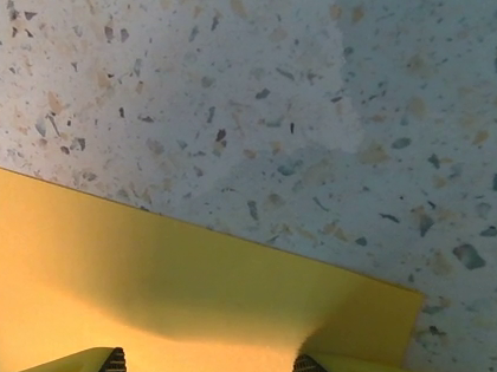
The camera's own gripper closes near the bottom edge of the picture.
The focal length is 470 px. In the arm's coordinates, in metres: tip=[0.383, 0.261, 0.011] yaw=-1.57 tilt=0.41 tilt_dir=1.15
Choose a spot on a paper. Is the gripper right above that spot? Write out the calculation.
Paper: at (184, 276)
Where the gripper would land: (224, 356)
Offset right in the image ≈ -0.009 m
Offset up in the image ≈ 0.017 m
Image right, in the arm's axes = (cos(yaw), sin(yaw)) = (cos(-1.57), sin(-1.57)) = (0.001, -1.000)
Image up, in the arm's axes = (-sin(yaw), cos(yaw)) = (1.000, 0.001)
Move = offset right × image right + offset up × image up = -0.009 × (0.001, -1.000) + 0.017 × (1.000, 0.001) = (0.017, 0.009) m
Target = tip + move = (0.383, 0.261) + (0.017, 0.009) = (0.400, 0.270) m
Length of the move = √(0.017² + 0.009²) = 0.019 m
Lined up (within 0.02 m)? 0.019 < 0.02, so yes
